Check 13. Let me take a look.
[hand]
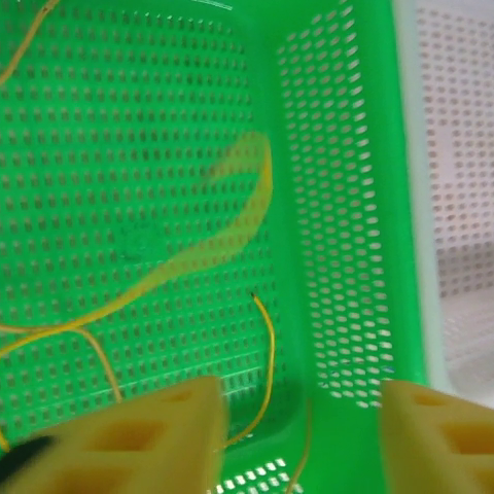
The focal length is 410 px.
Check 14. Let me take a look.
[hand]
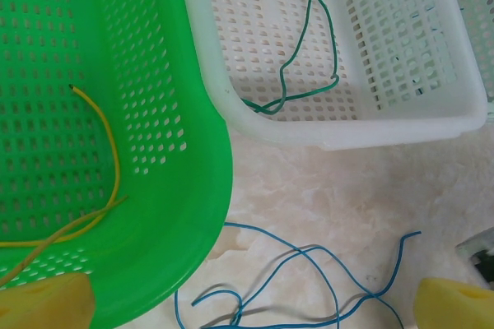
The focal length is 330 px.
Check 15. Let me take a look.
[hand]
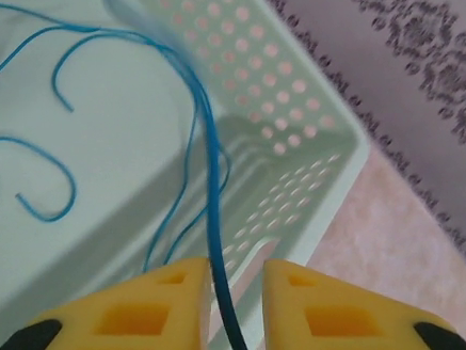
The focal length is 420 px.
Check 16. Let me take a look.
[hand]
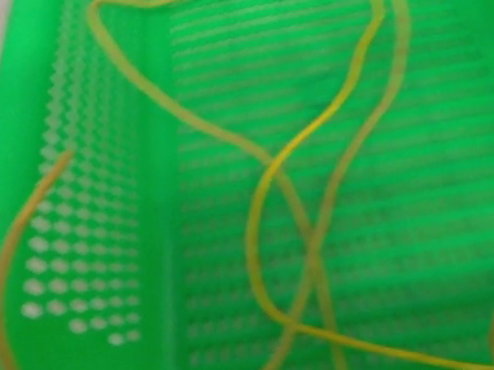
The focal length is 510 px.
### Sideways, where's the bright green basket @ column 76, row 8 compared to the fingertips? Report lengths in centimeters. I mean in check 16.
left by 7.8

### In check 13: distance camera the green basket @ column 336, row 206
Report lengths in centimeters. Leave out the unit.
24.9

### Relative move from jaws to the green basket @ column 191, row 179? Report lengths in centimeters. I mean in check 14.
left by 3.0, up by 0.2 and forward by 6.7

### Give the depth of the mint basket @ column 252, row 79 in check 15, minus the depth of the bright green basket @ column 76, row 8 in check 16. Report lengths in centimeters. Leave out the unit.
4.3

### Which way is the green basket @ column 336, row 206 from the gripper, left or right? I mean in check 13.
right

